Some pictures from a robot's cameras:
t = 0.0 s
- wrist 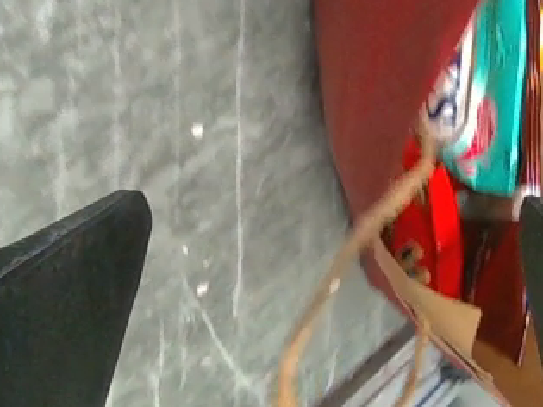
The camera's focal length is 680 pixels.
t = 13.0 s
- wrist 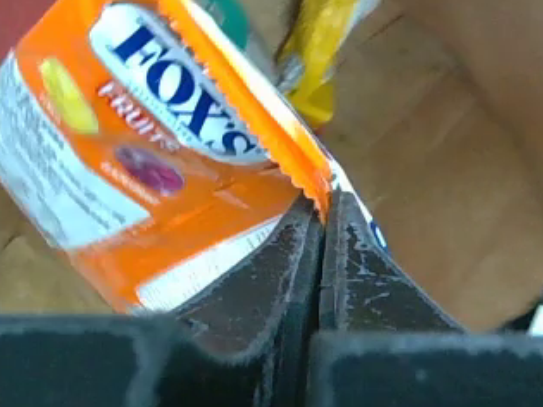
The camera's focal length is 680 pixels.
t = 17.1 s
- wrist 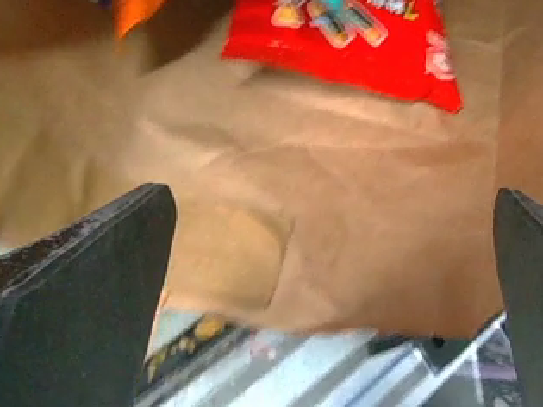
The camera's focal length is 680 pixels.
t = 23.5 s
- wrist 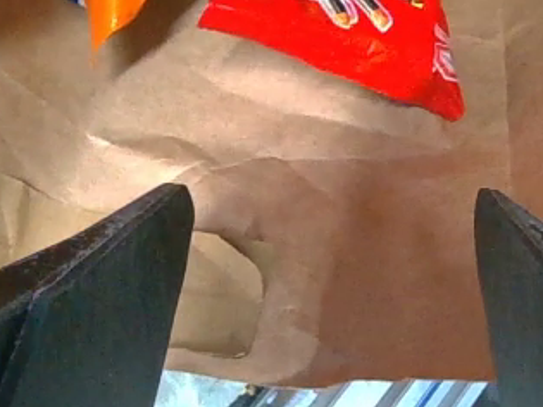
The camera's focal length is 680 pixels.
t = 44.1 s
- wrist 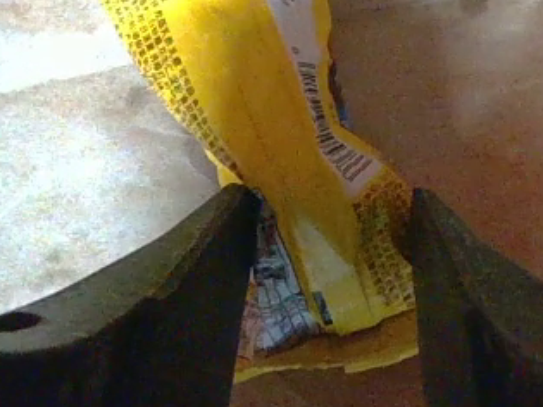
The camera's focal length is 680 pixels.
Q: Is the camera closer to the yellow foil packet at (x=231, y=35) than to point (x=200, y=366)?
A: No
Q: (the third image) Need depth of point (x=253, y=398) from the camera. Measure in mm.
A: Approximately 334 mm.
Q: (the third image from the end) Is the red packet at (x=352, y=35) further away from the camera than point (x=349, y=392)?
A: No
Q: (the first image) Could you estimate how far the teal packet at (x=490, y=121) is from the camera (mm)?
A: I'd estimate 317 mm.
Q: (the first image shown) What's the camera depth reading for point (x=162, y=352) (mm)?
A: Roughly 407 mm.
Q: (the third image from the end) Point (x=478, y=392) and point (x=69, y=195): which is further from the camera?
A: Point (x=478, y=392) is further away.
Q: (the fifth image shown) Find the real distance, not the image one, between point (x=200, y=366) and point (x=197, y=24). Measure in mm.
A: roughly 72 mm
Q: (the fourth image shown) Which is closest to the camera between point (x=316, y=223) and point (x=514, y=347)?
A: The nearer one is point (x=514, y=347).
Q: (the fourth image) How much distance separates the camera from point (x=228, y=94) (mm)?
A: The camera is 268 mm from point (x=228, y=94).
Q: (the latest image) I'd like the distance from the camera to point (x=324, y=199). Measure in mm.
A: Point (x=324, y=199) sits about 144 mm away.
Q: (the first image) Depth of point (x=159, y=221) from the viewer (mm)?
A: About 386 mm from the camera.
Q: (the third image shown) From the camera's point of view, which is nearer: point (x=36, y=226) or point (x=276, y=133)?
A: The nearer one is point (x=36, y=226).
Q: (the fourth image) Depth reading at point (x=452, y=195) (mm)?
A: It's about 254 mm away.
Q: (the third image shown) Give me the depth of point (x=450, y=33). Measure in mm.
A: Approximately 349 mm.
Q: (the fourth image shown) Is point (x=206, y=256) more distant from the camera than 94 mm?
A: Yes
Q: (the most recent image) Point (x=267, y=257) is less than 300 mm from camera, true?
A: Yes
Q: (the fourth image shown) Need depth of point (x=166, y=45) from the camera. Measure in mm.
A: Close to 267 mm.
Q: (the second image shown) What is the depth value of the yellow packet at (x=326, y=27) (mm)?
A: I'd estimate 442 mm.
